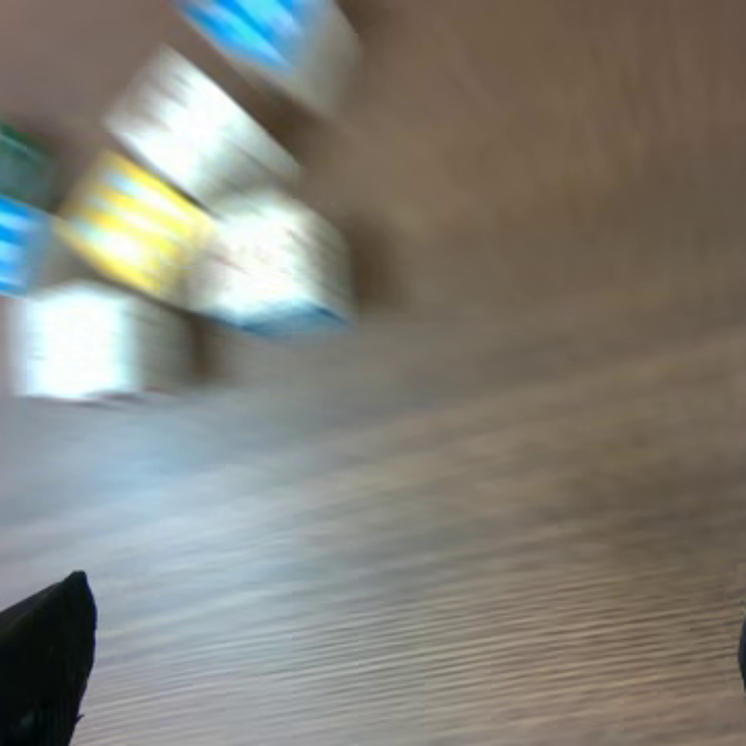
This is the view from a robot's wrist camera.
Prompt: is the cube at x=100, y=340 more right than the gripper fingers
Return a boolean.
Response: False

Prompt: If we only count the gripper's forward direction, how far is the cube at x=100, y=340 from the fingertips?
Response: 114 mm more.

